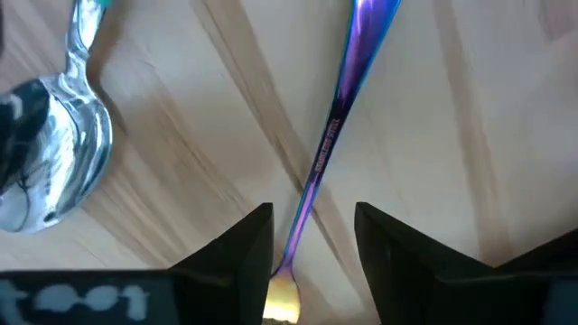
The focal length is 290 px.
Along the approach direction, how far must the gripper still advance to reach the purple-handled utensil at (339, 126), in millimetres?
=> 23 millimetres
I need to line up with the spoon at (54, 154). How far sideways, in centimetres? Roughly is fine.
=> 9 centimetres left
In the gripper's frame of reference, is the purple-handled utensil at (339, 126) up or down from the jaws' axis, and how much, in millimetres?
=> 29 millimetres up
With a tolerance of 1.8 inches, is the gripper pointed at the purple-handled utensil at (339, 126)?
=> Yes
